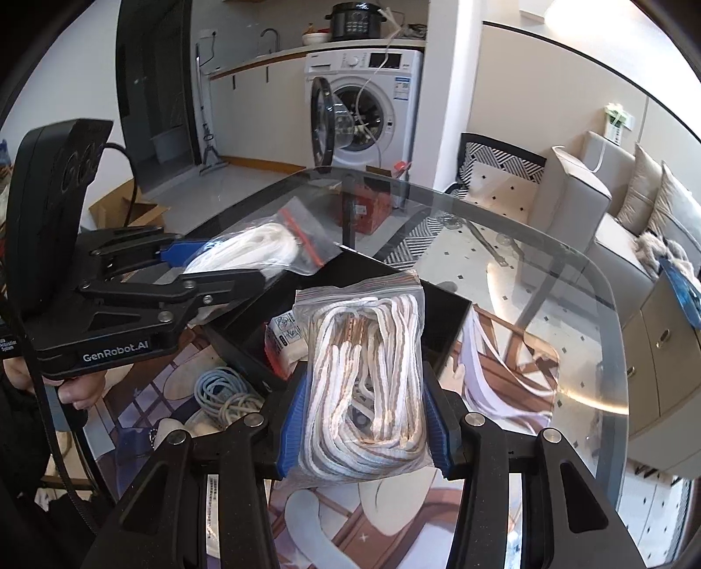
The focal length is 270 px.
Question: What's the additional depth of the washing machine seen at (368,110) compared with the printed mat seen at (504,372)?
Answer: Estimated 78.6cm.

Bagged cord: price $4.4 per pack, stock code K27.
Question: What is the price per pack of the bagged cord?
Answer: The bagged cord costs $4.4 per pack.

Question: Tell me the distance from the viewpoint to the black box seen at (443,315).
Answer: I'd estimate 20.0cm.

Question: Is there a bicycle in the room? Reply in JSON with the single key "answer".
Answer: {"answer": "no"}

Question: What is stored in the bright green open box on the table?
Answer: The open box on the table is black, not bright green, and it holds a small red and white packet.

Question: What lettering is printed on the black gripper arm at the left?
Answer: The gripper arm is marked with the text "GenRobot.AI".

